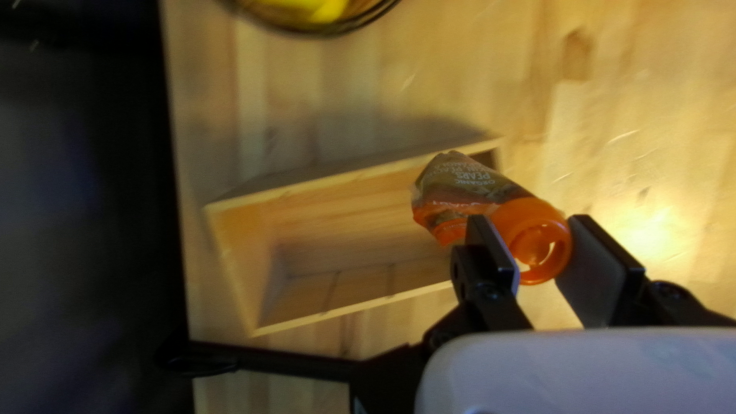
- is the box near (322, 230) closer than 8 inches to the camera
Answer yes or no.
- No.
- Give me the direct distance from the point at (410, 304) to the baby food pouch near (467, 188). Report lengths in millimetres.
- It comes to 295 millimetres.
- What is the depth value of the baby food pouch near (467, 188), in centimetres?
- 19.3 centimetres or so.
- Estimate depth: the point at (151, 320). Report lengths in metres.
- Around 0.652 metres.
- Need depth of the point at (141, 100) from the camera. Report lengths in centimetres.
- 60.2 centimetres.
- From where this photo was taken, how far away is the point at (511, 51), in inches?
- About 14.9 inches.
